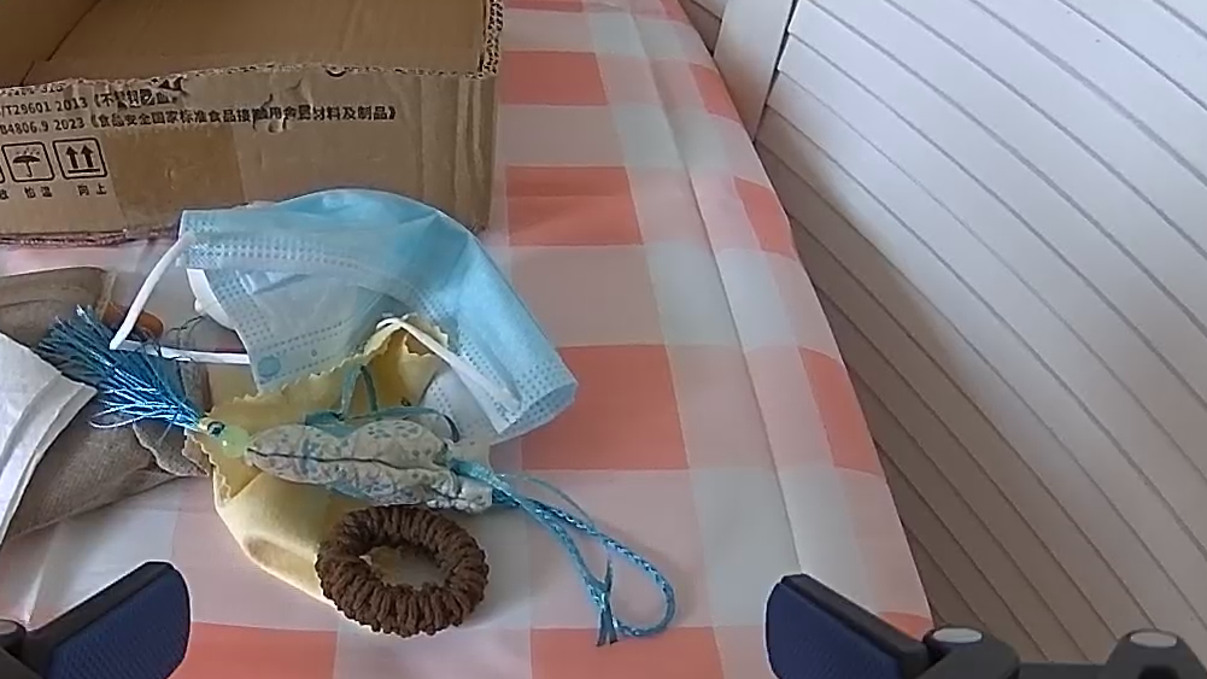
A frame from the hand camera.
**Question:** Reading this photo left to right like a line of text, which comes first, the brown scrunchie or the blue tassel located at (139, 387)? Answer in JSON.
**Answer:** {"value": "the blue tassel"}

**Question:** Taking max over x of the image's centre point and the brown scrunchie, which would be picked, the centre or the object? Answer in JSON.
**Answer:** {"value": "the centre"}

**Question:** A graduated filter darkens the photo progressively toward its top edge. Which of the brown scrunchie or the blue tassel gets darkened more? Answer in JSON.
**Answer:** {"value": "the blue tassel"}

